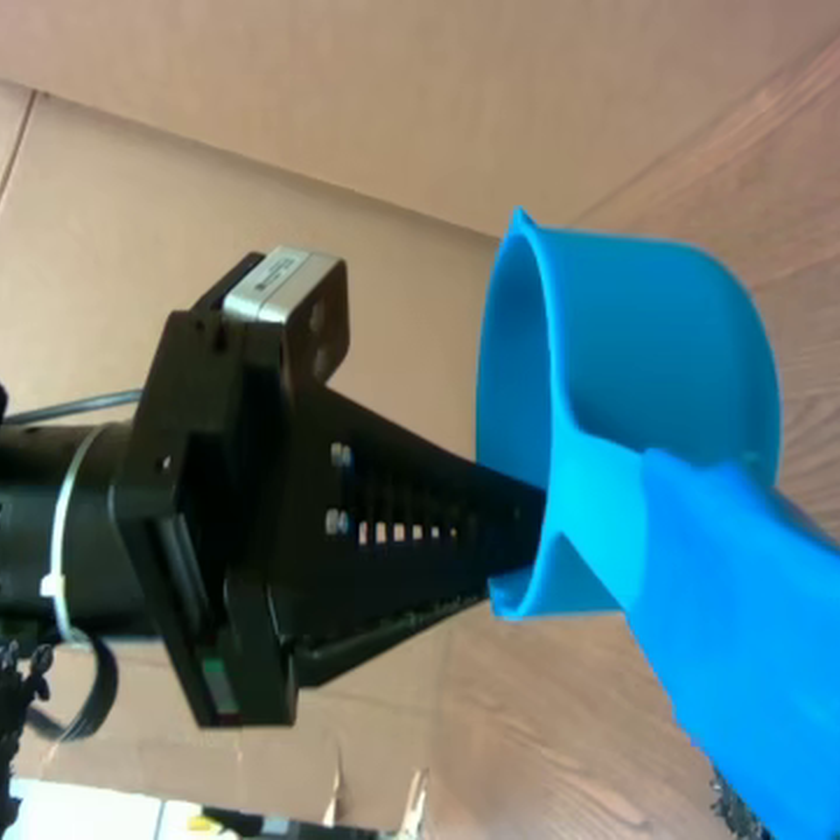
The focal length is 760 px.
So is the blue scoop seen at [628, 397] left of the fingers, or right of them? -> right
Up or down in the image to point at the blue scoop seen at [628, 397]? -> up
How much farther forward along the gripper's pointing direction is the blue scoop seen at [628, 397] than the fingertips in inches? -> roughly 1.8 in
